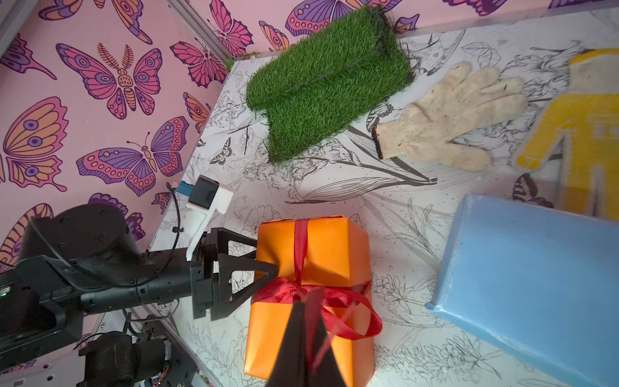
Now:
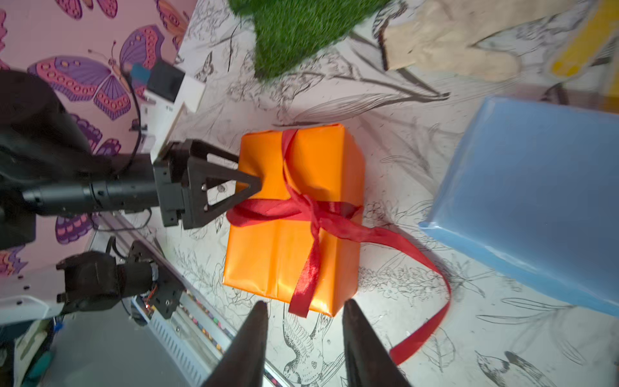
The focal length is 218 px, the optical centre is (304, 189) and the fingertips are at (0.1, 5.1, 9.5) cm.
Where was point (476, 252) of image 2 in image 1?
[481, 335]
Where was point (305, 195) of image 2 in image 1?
[318, 282]
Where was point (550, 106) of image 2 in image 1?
[518, 204]
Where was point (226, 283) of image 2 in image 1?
[248, 373]
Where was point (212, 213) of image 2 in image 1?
[235, 303]
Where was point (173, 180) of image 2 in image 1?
[205, 276]
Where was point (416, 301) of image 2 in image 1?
[434, 382]
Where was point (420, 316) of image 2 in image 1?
out of view
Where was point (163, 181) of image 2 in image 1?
[197, 278]
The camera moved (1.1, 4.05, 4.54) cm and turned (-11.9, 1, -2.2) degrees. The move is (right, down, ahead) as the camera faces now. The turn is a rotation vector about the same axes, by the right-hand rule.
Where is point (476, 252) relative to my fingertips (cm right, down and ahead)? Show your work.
In image 1: (481, 335)
Lens distortion: small, but non-square pixels can throw off triangulation
Depth by eye ≈ 20.2 cm
Right of the camera ≈ 16.1 cm
Down from the camera ≈ 5.5 cm
From the fingertips = (right, down, depth) - fingertips = (16.1, 5.5, 20.2) - (0.1, 5.1, 9.5) = (16.0, 0.4, 10.7) cm
Would the fingertips close on that exact spot? no
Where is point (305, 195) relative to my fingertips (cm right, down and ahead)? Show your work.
In image 1: (318, 282)
Lens distortion: small, but non-square pixels can throw off triangulation
Depth by eye ≈ 21.5 cm
Right of the camera = (x - centre x) · depth / focal length = (305 - 304) · 21.5 / 218 = 0.1 cm
Down from the camera = (y - centre y) · depth / focal length = (195 - 189) · 21.5 / 218 = 0.6 cm
From the fingertips = (right, down, depth) - fingertips = (0.1, 0.6, 21.5) - (0.1, 5.1, 9.5) = (0.0, -4.5, 12.0) cm
Would the fingertips close on that exact spot? no
